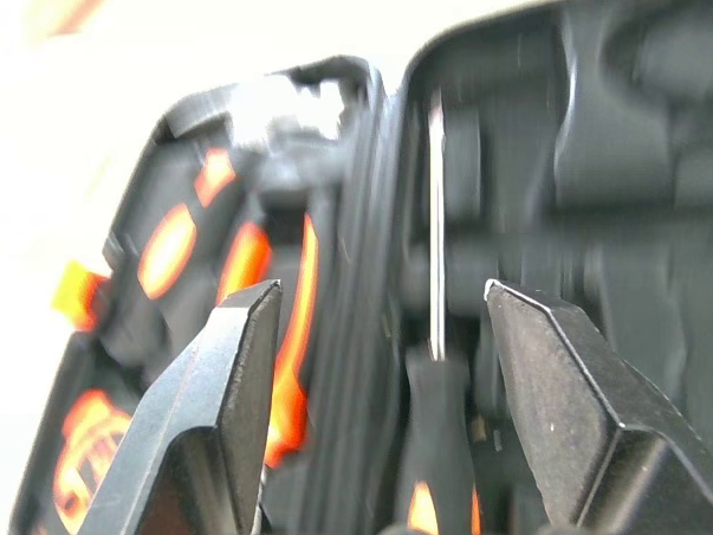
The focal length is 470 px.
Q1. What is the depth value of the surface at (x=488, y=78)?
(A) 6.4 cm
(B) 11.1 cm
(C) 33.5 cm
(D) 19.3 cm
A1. D

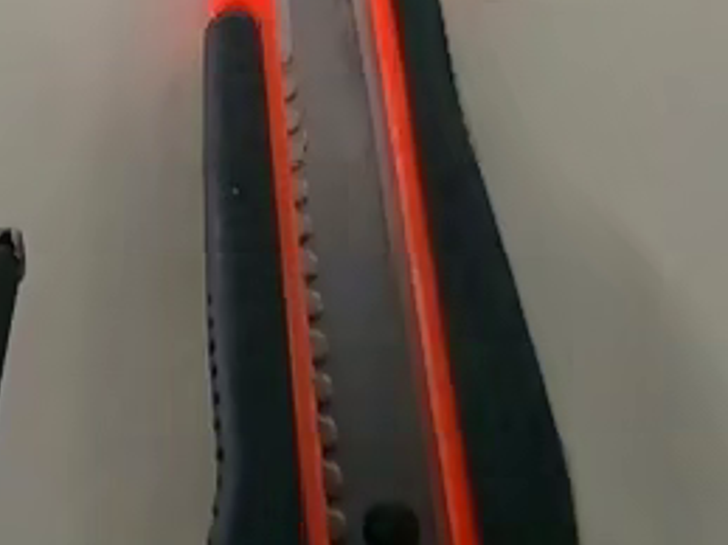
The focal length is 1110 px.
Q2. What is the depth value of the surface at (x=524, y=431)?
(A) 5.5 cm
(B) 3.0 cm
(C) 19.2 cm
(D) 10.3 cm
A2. D

